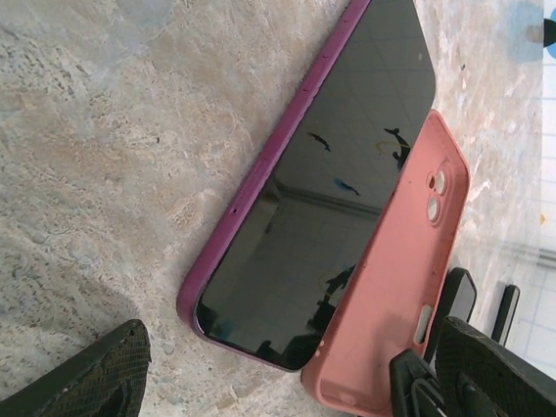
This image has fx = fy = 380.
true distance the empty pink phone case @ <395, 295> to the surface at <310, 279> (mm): 84
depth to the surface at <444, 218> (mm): 234
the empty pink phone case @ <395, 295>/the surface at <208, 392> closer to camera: surface at <208, 392>
